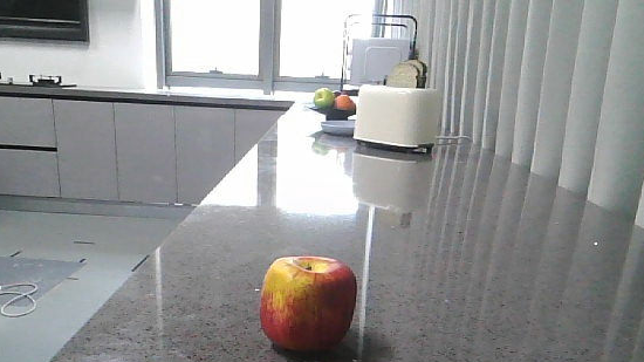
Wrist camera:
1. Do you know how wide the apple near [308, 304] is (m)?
0.071 m
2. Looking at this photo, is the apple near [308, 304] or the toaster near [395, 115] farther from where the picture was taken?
The toaster
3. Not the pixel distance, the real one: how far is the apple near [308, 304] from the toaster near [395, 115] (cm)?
131.9 cm
